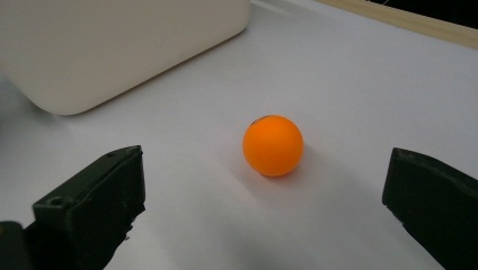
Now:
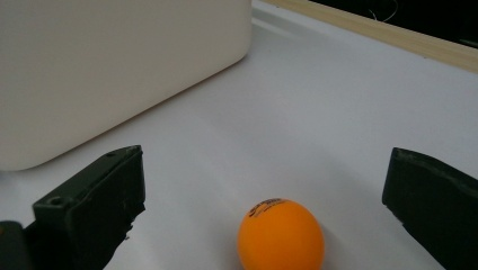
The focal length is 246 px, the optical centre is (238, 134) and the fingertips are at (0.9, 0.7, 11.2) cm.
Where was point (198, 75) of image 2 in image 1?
[207, 43]
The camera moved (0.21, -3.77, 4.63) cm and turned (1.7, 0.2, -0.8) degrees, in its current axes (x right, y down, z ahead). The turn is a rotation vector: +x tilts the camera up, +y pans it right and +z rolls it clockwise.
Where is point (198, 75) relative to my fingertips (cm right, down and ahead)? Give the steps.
Same point in image 1: (207, 43)
Lens distortion: small
Corrected for the turn = (207, 43) rotated by (-1.7, -0.2, 0.8) degrees = (208, 51)
Parallax in y = 51 - 75 = -24 px
Pixels from centre = 51 - 134 = -83 px
Depth = (focal length * move down - pixels from centre * move ahead) / parallax = (246 * (-3.77) - (-83) * 4.63) / (-24) = (-927.42 - (-384.29)) / (-24) = -543.13 / (-24) = 22.6 cm
Right of the camera = (x - centre x) * depth / focal length = (198 - 238) * 22.6 / 246 = -3.7 cm
Down from the camera = (y - centre y) * depth / focal length = (75 - 134) * 22.6 / 246 = -5.4 cm
Offset = (right, down, depth) - fingertips = (-3.7, -5.4, 22.6) - (0.9, 0.7, 11.2) = (-4.6, -6.1, 11.4) cm
Is that point where the fingertips would close? no
